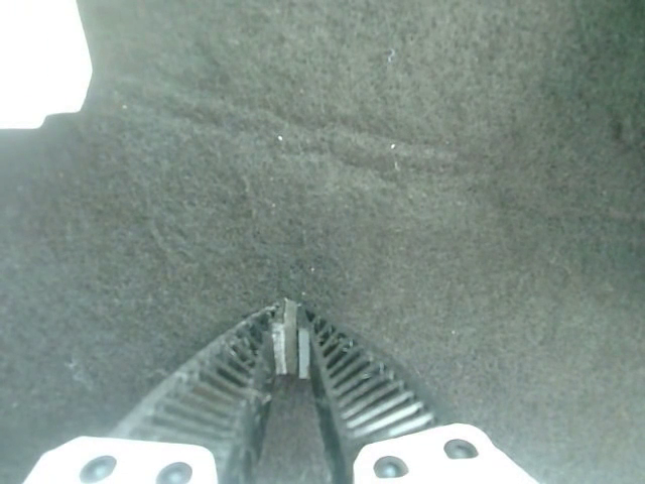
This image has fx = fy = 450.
- How far away from the viewer does the spot at pixel [569, 48] sit? (in cm) Round it. Leave out the unit.
= 15
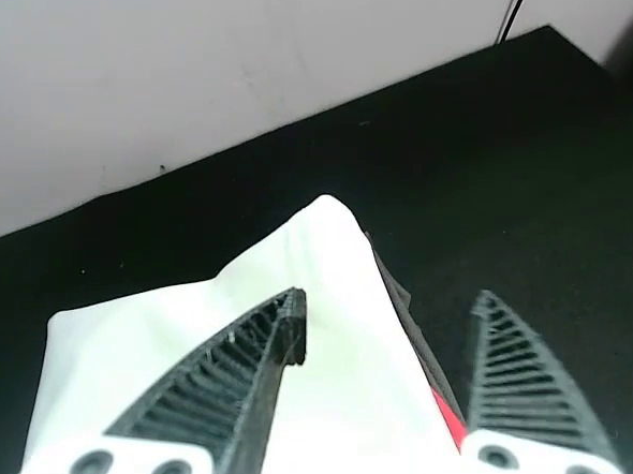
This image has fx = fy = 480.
- How far away from the viewer does the spot at pixel [217, 356] sit? (in cm) Round it. Leave out the unit.
= 10
